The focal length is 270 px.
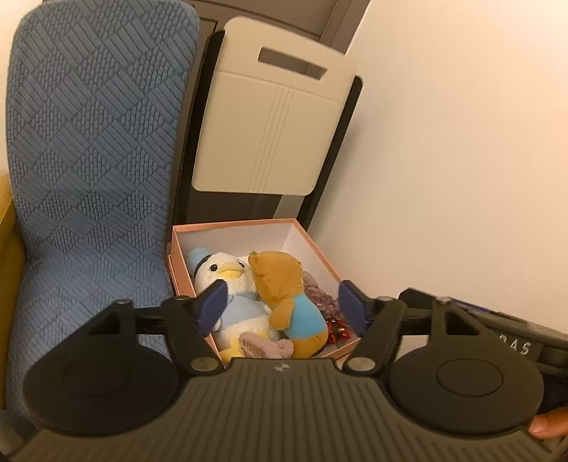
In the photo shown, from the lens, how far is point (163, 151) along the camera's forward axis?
0.43 meters

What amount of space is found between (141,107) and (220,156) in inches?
7.50

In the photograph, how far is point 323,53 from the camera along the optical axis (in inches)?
17.76

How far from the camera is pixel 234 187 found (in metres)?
0.57

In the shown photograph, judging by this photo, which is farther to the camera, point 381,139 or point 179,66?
point 381,139

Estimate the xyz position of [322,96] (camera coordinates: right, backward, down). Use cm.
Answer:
(8.5, -51.4, -27.8)

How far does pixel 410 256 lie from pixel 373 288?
5.62 inches

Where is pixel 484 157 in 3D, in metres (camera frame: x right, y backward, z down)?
(0.388, -0.395, -0.136)

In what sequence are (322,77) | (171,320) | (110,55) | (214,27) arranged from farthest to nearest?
1. (214,27)
2. (322,77)
3. (110,55)
4. (171,320)

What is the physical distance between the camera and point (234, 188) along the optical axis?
0.57 m

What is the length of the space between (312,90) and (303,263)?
0.40 metres

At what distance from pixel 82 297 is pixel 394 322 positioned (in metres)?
0.57

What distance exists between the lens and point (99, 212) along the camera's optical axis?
0.45 metres

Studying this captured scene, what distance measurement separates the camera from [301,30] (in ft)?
2.19

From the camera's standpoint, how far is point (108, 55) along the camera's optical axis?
288 millimetres

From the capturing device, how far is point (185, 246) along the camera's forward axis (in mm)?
541

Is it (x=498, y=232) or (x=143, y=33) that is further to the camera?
(x=498, y=232)

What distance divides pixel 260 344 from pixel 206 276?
0.18m

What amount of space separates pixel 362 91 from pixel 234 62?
399 mm

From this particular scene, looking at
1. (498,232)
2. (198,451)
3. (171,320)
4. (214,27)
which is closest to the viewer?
(198,451)

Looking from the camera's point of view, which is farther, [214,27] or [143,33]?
[214,27]

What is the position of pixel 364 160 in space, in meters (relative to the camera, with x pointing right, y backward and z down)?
(0.216, -0.672, -0.179)

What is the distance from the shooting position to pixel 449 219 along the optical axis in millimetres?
475
